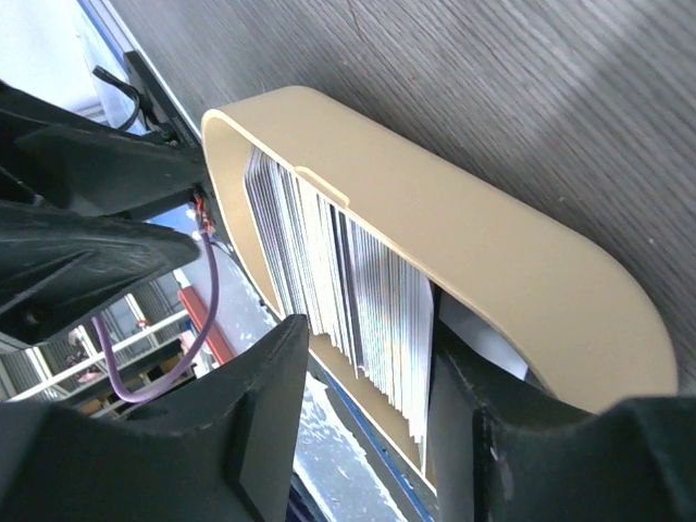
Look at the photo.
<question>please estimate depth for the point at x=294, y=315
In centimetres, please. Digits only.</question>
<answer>13.8</answer>
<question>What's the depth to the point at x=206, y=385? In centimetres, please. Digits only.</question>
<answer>8.9</answer>
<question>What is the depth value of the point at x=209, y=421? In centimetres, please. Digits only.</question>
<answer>6.4</answer>
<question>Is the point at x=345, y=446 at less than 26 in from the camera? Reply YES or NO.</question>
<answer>YES</answer>
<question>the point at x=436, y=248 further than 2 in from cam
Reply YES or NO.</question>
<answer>YES</answer>
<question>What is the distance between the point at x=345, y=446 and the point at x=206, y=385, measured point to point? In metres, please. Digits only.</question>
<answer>0.358</answer>
